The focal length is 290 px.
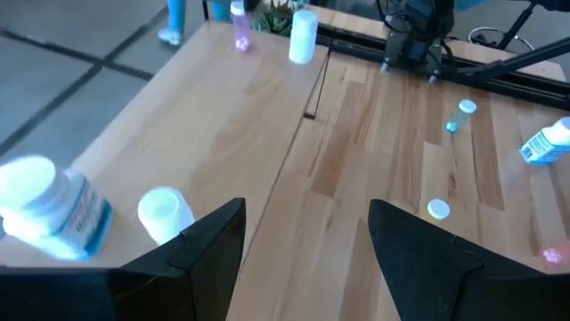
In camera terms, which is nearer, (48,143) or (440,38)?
(440,38)

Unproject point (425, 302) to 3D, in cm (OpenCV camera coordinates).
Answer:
(3.6, 3.6, 7.3)

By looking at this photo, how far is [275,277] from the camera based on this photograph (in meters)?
0.376

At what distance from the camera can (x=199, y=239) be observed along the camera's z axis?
71 mm

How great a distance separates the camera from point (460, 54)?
66.0cm

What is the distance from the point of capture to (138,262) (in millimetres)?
60

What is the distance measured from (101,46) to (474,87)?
7.381 ft

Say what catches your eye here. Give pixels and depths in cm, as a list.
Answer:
- larger labelled bottle [49,209]: 18.4 cm

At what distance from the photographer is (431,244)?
2.78 inches

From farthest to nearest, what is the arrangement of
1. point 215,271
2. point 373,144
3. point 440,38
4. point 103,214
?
point 440,38, point 373,144, point 103,214, point 215,271

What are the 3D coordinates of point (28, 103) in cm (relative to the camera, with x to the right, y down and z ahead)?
(-147.3, -33.7, 162.4)

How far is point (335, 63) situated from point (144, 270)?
65.5 centimetres

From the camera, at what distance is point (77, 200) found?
0.663ft

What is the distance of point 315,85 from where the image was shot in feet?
1.227

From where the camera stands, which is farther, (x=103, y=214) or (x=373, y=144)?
(x=373, y=144)

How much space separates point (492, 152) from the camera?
0.521 m

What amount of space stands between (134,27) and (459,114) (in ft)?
7.713

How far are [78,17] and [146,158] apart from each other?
258.5 centimetres
